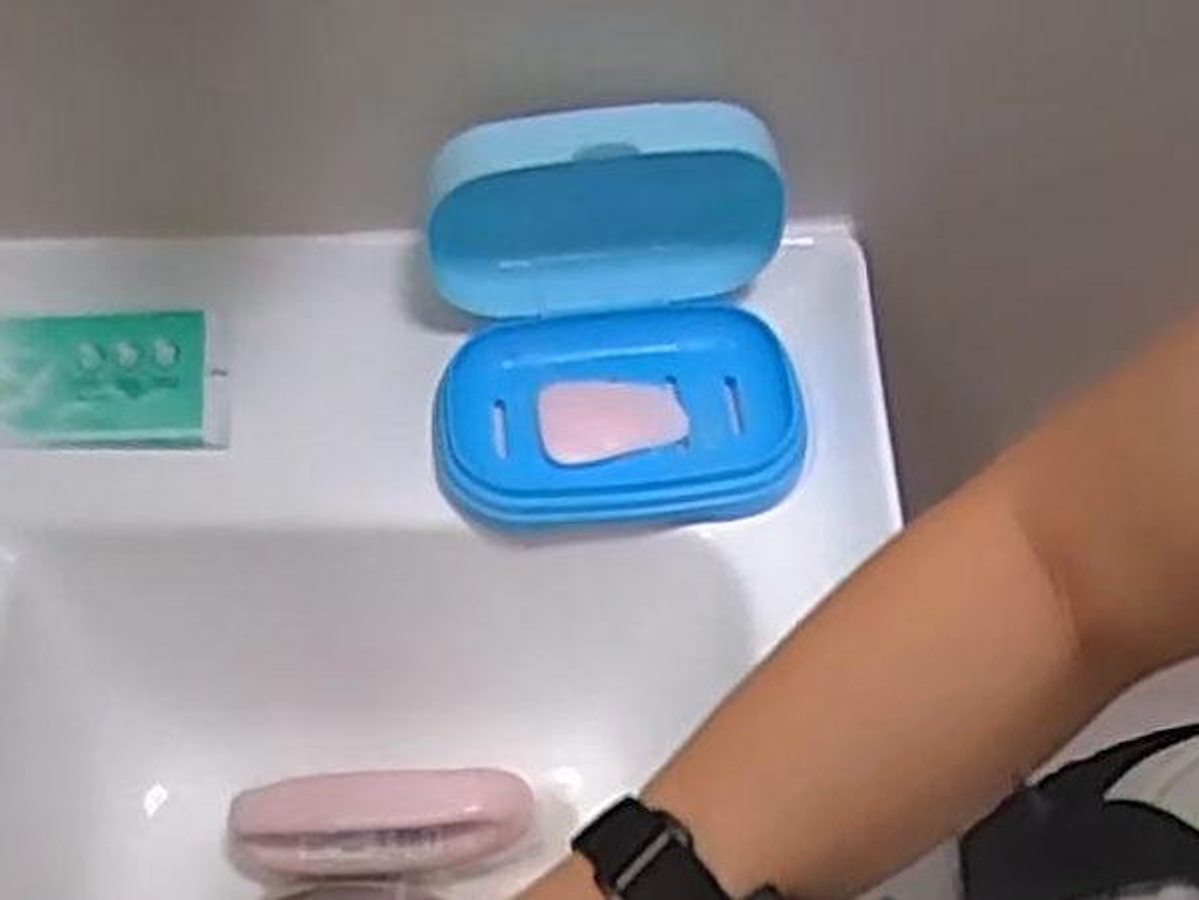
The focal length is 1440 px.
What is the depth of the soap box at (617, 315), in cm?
57.0
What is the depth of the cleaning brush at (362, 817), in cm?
61.3
